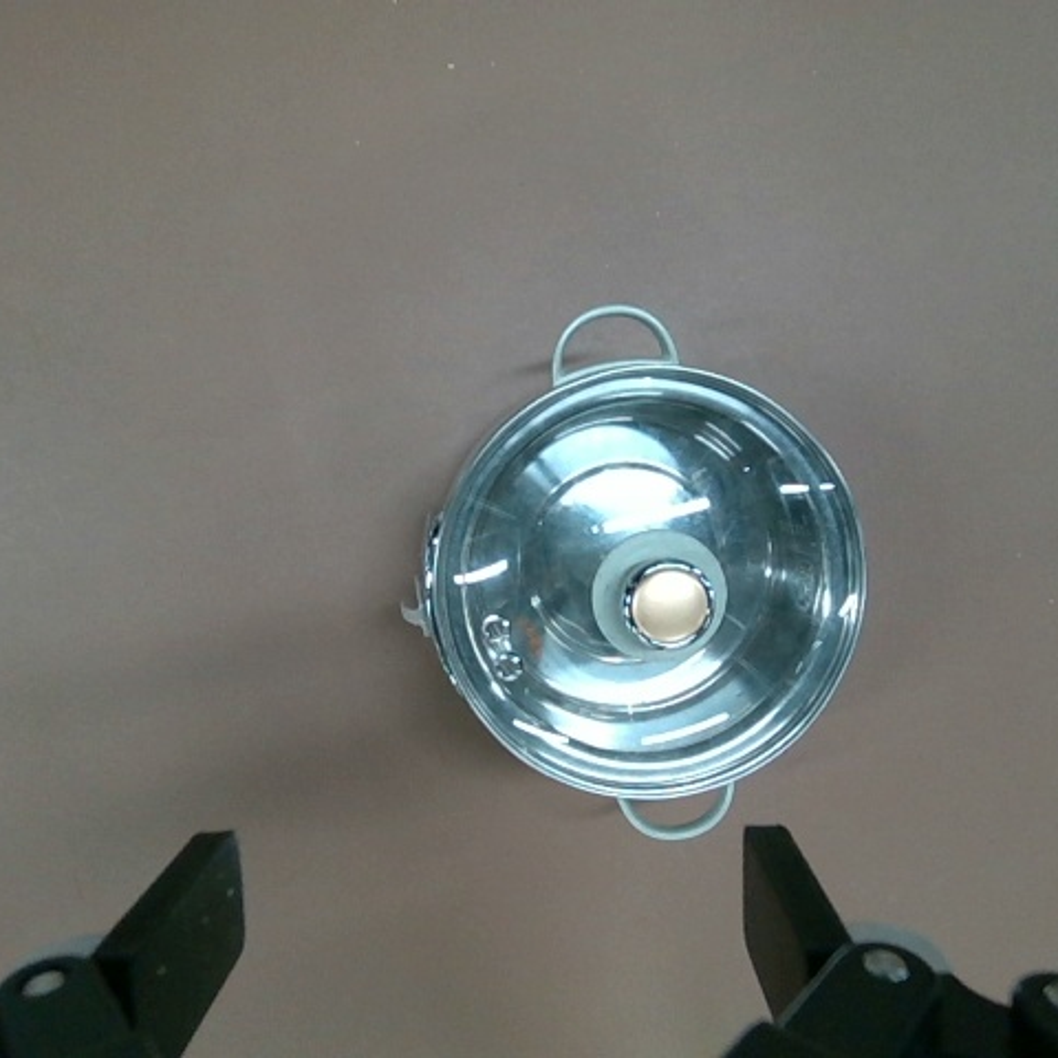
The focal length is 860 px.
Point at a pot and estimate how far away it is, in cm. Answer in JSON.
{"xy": [640, 585], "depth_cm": 42.0}
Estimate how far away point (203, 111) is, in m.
0.553
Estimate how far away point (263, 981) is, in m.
0.608
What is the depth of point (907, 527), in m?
0.604
